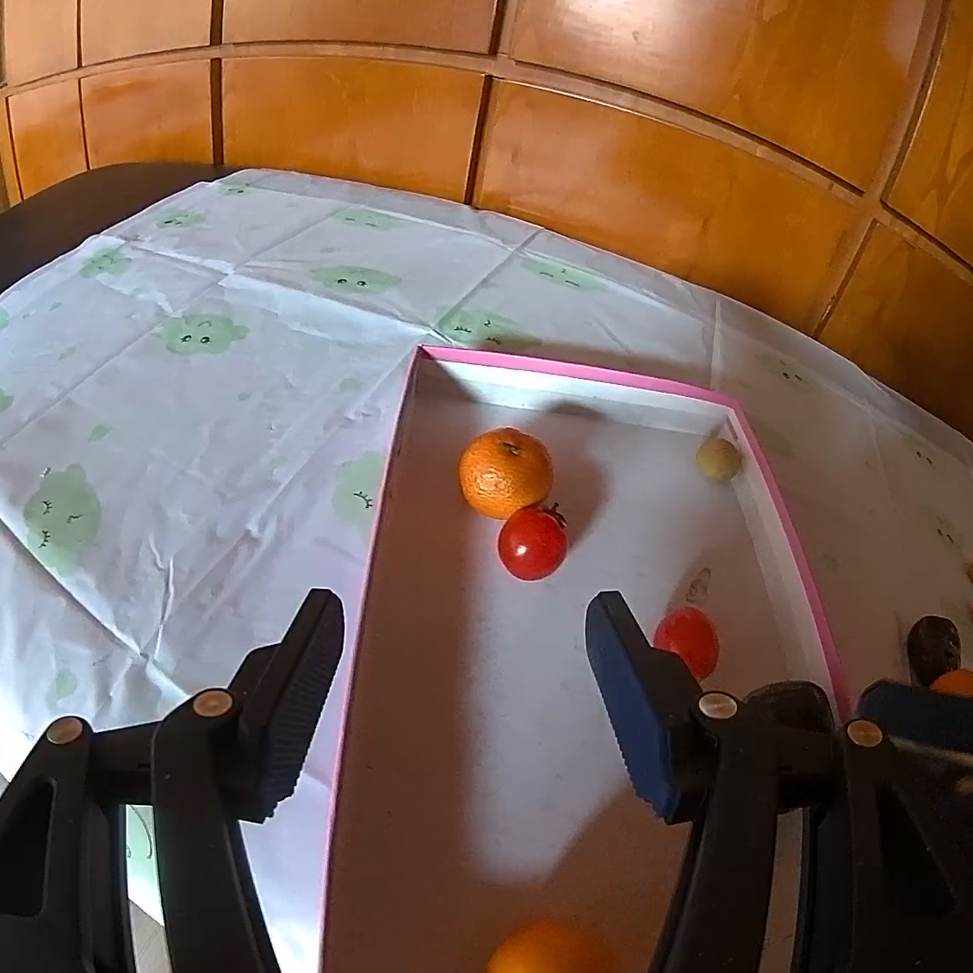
Prompt: How wide does the tomato at 531,542 measure? A rough figure will do.
Response: My estimate is 3 centimetres.

Prompt: Camera-to-orange at 507,467 range? A rough figure will do.
Response: Looks like 21 centimetres.

Prompt: How far off is the tomato at 531,542 from whoever took this picture? A rough figure will do.
Response: Maybe 20 centimetres.

Prompt: Grasp planning: width of the orange at 507,467? A rough figure will do.
Response: Looks like 4 centimetres.

